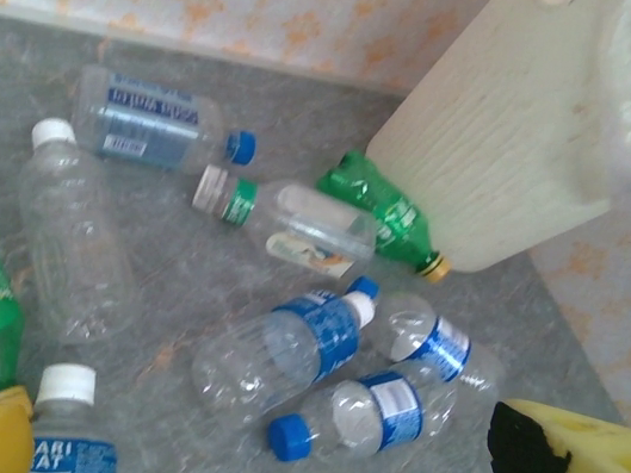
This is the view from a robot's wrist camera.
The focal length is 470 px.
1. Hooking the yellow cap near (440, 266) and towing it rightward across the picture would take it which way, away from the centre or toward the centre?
away from the centre
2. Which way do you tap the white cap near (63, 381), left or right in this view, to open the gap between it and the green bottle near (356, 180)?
left
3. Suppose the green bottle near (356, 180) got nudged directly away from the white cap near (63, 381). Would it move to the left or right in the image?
right
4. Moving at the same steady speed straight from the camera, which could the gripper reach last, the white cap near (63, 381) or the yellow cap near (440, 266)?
the yellow cap
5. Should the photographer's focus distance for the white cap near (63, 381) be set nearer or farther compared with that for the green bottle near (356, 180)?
nearer
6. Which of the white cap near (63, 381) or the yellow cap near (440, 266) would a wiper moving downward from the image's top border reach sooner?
the yellow cap
